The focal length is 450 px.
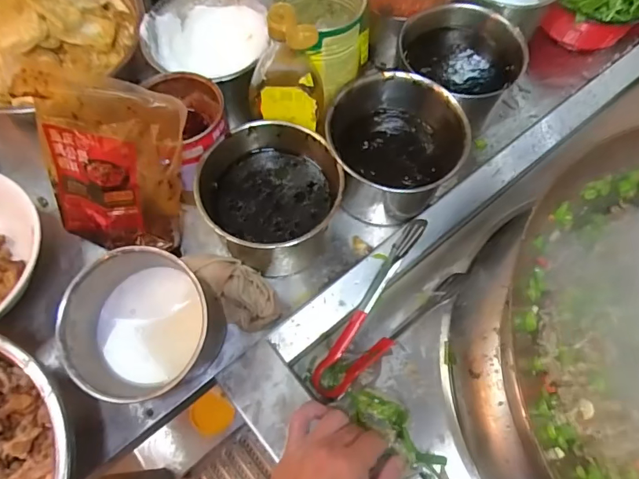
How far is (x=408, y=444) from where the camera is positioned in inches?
19.04

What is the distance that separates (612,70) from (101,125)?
27.35 inches

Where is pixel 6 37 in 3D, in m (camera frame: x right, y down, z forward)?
(-0.362, -0.231, 0.532)

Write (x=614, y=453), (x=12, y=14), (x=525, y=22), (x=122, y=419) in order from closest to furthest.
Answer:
1. (x=614, y=453)
2. (x=122, y=419)
3. (x=12, y=14)
4. (x=525, y=22)

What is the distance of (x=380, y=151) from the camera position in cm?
55.6

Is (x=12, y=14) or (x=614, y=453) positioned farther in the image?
(x=12, y=14)

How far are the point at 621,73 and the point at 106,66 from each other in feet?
2.352

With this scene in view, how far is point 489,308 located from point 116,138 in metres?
0.433

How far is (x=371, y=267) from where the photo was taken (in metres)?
0.539

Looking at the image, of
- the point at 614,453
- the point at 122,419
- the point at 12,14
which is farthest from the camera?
the point at 12,14

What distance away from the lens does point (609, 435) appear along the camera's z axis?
41.9cm

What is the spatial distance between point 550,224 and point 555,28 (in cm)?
38.6

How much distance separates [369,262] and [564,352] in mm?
226

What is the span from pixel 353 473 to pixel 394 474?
0.153ft

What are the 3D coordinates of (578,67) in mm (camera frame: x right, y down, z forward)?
(383, -253, 681)

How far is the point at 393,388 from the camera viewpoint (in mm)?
519

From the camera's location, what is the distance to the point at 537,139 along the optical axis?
2.053 ft

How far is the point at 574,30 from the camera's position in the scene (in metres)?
0.681

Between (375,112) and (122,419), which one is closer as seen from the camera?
(122,419)

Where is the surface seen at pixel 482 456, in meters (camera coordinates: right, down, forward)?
(0.177, 0.236, 0.476)

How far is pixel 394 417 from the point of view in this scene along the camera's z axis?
504 mm

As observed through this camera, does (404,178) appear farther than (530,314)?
Yes

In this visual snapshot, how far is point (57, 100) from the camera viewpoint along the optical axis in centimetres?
42.6
